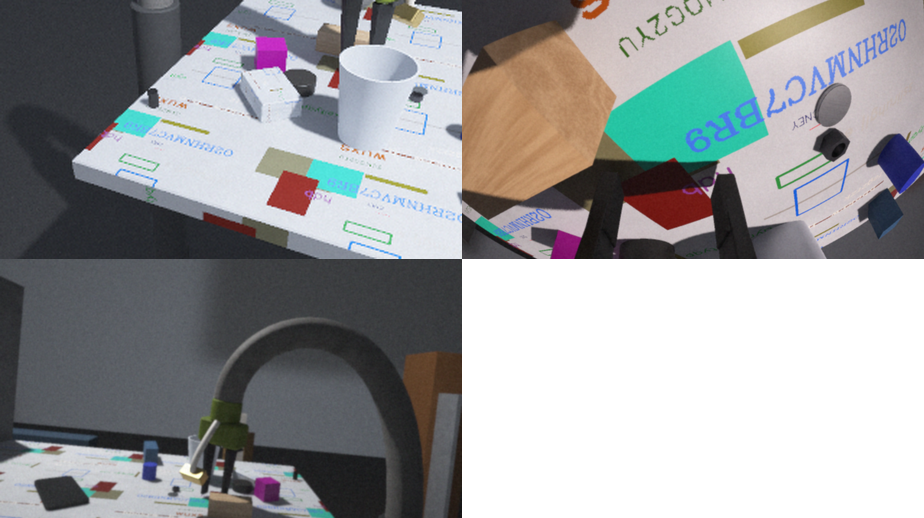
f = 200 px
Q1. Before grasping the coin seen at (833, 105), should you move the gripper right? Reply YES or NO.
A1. YES

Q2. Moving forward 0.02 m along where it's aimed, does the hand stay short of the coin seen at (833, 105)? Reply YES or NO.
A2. NO

